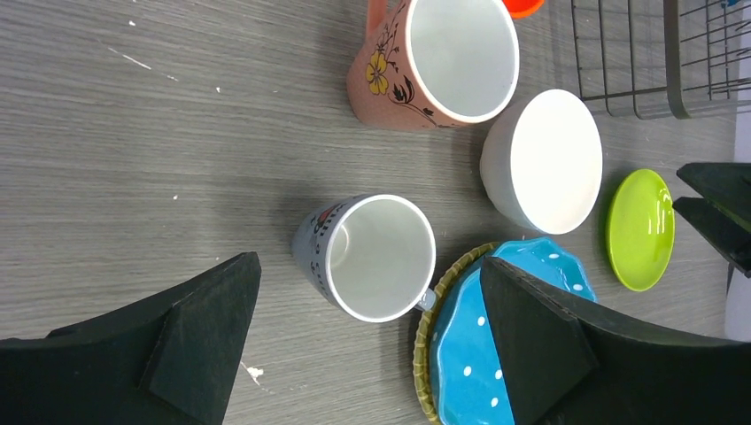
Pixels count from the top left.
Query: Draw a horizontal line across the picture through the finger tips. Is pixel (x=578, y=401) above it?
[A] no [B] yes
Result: A
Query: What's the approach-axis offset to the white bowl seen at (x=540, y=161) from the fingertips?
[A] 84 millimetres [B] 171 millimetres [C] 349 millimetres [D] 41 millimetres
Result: B
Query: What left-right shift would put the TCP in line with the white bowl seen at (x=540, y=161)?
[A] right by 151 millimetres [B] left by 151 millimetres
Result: A
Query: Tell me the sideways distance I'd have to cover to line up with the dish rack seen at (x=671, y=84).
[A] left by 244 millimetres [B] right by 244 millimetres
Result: B
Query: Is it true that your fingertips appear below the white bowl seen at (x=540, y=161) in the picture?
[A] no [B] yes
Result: B
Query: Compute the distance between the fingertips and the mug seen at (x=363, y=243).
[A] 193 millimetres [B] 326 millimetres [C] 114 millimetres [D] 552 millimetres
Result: C
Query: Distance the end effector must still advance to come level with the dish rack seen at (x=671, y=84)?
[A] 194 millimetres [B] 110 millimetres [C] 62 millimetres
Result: A
